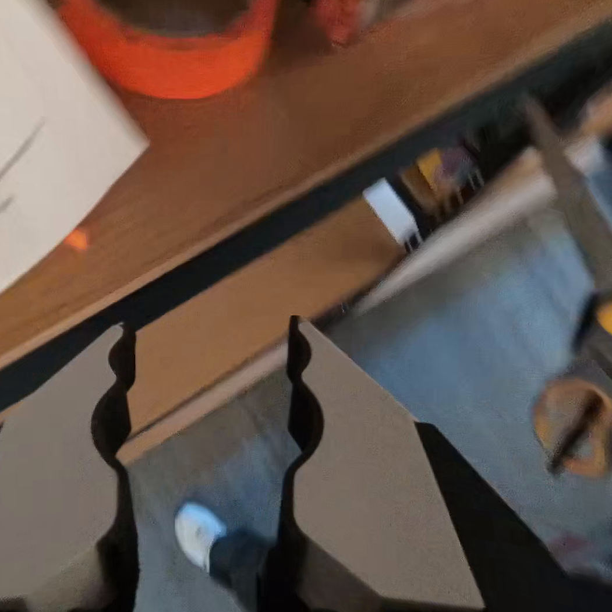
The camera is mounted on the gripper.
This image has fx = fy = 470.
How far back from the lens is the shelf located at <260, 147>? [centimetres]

Around 22.7 cm.

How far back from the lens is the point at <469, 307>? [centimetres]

Around 169.3 cm.

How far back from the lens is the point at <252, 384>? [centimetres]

Around 138.2 cm.

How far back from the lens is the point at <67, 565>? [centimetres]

Around 5.7 cm.

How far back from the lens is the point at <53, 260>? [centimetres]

Around 18.0 cm.

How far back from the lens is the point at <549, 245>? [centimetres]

Around 186.9 cm.

